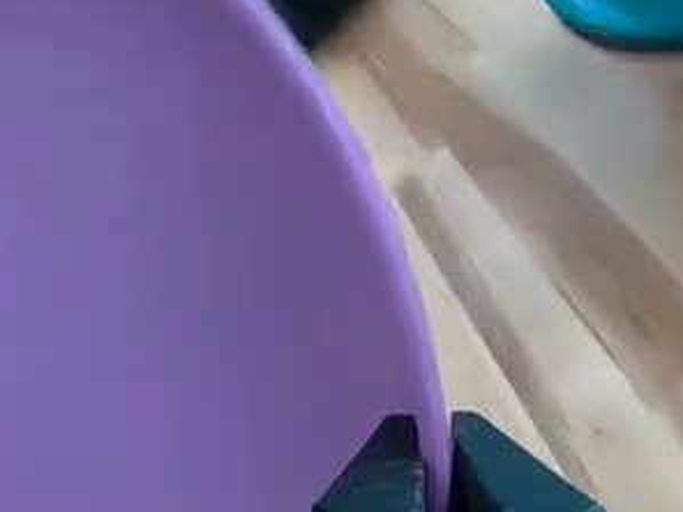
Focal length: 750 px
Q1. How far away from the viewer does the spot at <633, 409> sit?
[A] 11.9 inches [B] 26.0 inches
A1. A

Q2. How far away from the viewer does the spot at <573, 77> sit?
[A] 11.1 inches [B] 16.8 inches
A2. B

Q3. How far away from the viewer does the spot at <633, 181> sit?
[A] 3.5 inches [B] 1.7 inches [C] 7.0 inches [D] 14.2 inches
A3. D

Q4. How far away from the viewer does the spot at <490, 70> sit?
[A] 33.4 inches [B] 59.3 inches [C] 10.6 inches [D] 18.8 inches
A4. D

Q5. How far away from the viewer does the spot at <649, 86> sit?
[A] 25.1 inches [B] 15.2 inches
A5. B

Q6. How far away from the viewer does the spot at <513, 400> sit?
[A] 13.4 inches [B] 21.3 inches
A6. A

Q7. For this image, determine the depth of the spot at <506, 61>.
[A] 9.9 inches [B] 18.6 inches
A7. B

